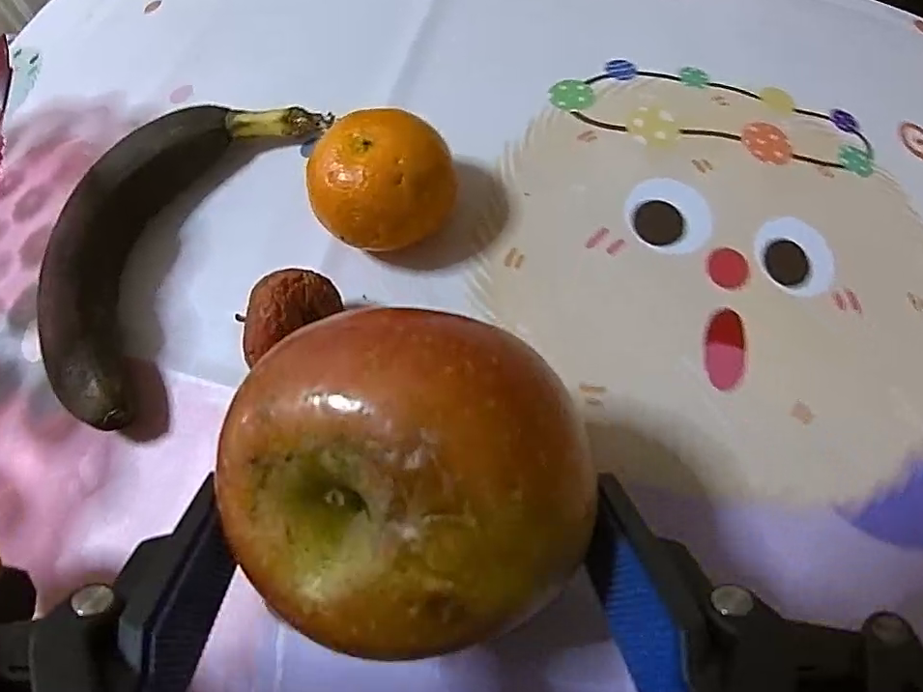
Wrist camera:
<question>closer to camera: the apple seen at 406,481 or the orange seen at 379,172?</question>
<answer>apple</answer>
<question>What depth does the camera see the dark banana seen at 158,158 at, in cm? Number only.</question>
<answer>20.4</answer>
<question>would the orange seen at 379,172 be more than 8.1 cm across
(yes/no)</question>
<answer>No</answer>
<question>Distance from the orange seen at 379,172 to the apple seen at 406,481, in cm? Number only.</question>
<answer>10.4</answer>
